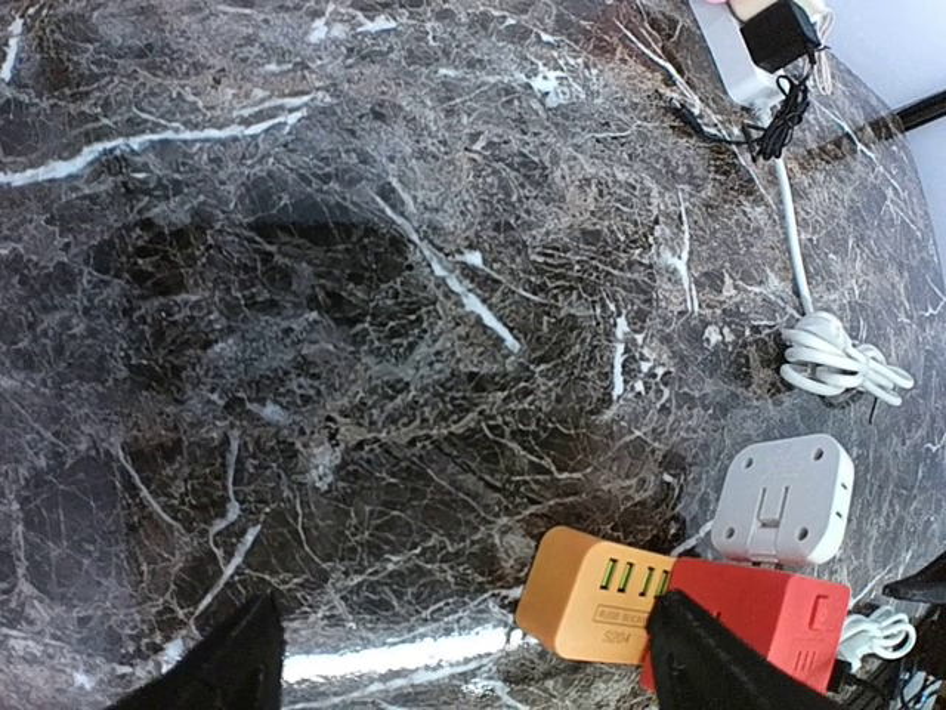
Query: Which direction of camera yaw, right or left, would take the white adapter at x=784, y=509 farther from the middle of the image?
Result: left
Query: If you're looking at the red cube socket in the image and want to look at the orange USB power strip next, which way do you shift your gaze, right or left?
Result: left
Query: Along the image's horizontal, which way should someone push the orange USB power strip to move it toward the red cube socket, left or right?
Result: right
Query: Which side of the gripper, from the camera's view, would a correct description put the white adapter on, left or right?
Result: right
